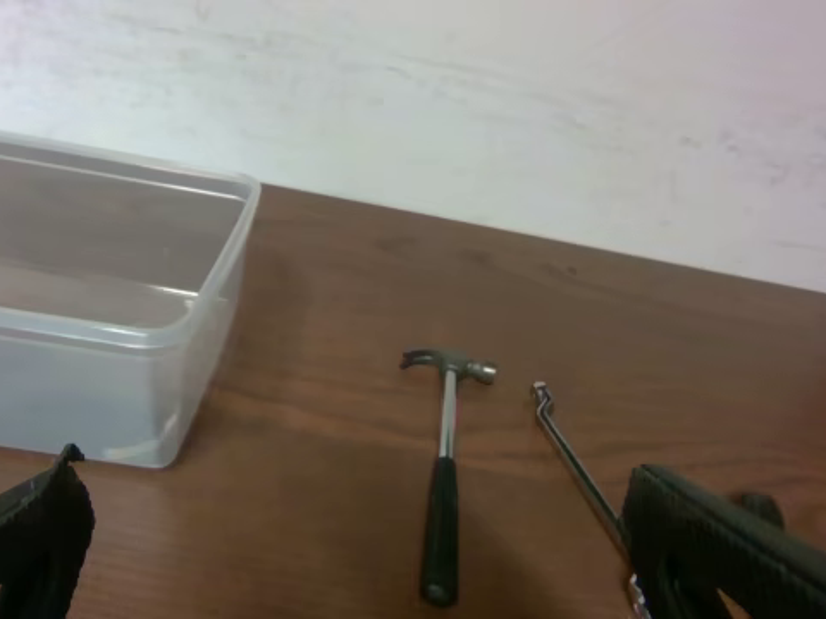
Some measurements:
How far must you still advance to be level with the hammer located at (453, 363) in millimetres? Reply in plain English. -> 276 millimetres or so.
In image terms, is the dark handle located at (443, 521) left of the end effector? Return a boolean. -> false
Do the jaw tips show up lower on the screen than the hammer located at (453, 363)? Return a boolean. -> True.
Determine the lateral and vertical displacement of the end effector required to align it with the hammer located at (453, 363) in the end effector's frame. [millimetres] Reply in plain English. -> The gripper should go 71 millimetres right and 131 millimetres down.
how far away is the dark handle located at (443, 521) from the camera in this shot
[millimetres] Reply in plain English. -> About 290 millimetres from the camera.
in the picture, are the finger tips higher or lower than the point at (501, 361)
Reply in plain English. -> In the picture, the finger tips appear lower than the point at (501, 361).
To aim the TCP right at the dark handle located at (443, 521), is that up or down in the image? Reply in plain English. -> Shift down.
